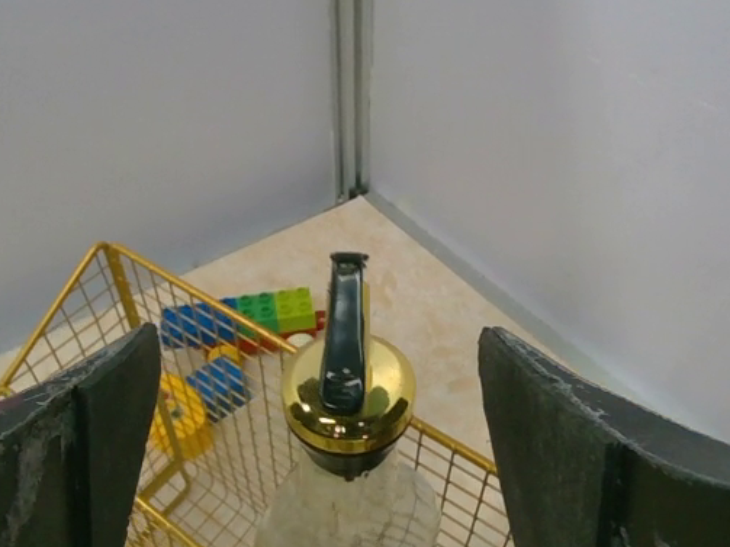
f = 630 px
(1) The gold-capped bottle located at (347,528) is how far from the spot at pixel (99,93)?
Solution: Approximately 46.1 centimeters.
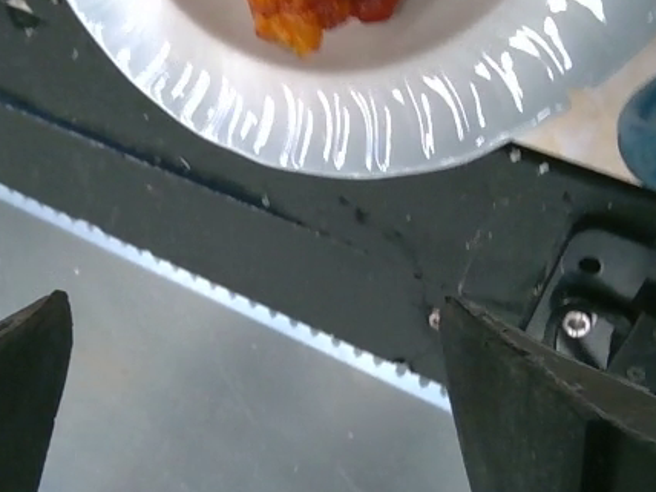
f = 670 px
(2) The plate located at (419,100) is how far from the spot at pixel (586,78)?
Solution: Approximately 4.5 centimeters.
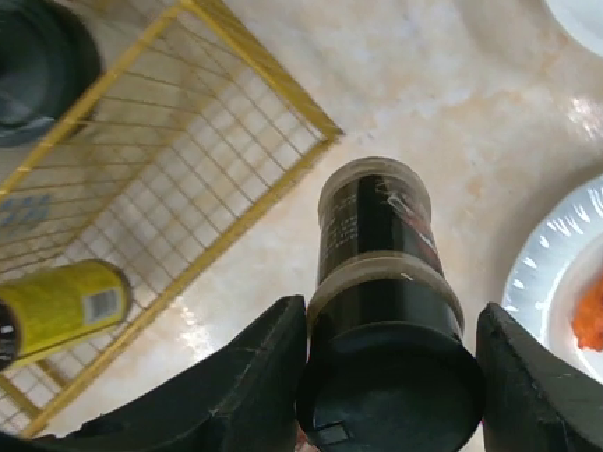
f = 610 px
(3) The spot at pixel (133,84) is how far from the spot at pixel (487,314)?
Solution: Approximately 26.5 centimeters.
